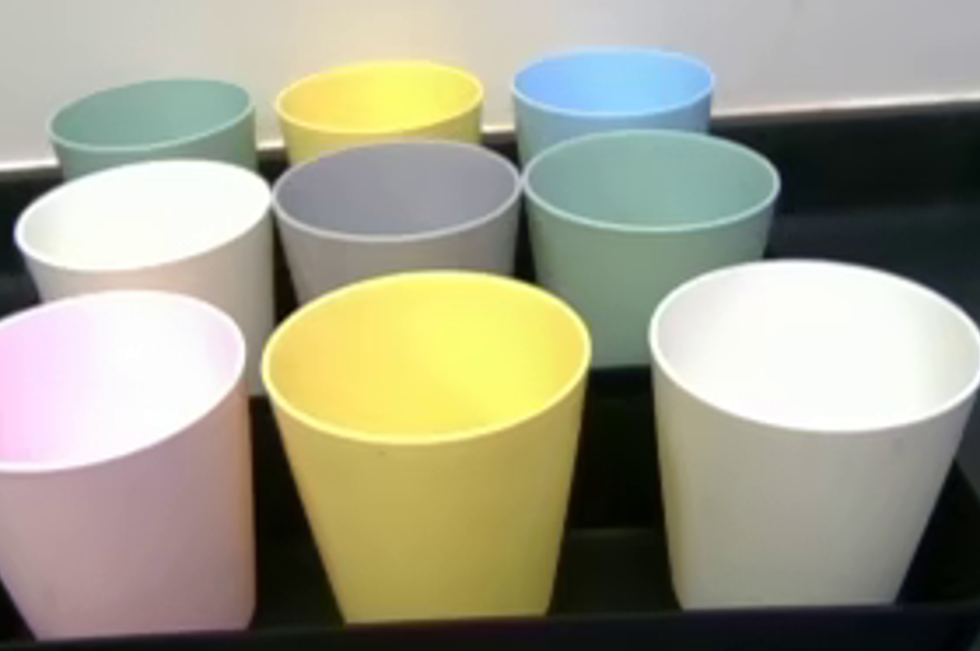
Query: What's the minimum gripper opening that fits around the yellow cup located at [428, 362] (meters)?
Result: ~0.065 meters
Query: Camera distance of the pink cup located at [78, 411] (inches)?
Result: ~11.4 inches
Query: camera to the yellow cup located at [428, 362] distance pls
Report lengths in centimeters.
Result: ~29.5 centimeters
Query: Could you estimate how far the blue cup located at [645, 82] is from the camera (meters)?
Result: ~0.429 meters
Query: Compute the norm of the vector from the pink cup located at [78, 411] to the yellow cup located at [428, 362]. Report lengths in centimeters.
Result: ~9.1 centimeters
